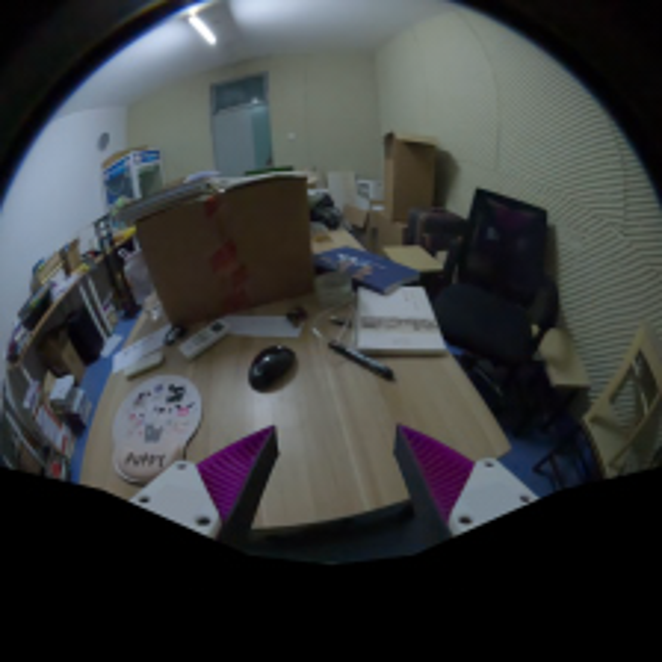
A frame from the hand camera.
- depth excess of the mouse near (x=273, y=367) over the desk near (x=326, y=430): 0.08 metres
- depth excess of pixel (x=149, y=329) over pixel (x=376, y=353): 0.14 metres
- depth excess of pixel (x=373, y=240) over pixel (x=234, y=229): 2.22 metres
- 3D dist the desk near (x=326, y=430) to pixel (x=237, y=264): 0.43 metres
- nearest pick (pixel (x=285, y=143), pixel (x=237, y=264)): Pixel (x=237, y=264)
